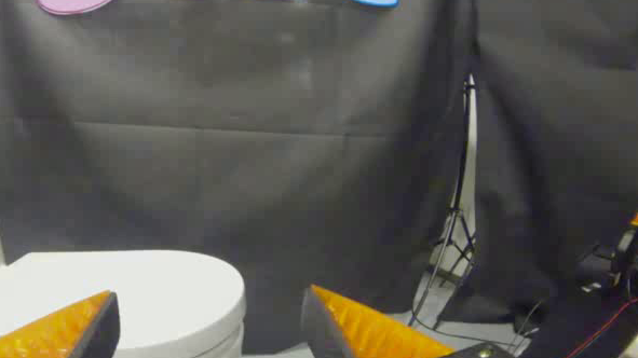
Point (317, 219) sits 855 millimeters from the camera.
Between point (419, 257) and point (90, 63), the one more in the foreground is point (90, 63).
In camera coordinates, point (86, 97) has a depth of 638 millimeters.
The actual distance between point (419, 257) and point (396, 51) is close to 652 millimeters.
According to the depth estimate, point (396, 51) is 859 millimeters from the camera.
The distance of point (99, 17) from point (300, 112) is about 547 millimeters.
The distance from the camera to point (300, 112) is 813 millimeters.
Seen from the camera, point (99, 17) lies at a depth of 623 millimeters.
